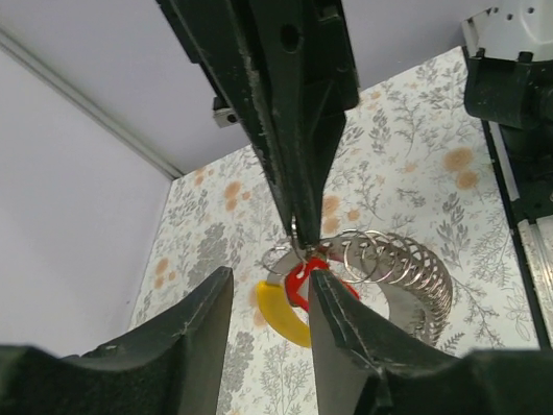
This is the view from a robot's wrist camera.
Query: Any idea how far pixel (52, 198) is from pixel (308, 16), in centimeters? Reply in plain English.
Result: Best guess: 77.6 cm.
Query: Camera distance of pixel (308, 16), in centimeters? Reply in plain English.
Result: Estimated at 17.1 cm.
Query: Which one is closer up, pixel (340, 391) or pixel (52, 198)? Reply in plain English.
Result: It's pixel (340, 391).
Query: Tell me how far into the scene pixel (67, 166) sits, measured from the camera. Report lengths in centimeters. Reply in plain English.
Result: Maybe 84.3 cm.
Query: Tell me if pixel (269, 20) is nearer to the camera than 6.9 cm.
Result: no
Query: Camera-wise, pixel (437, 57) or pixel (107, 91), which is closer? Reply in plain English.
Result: Looks like pixel (437, 57).
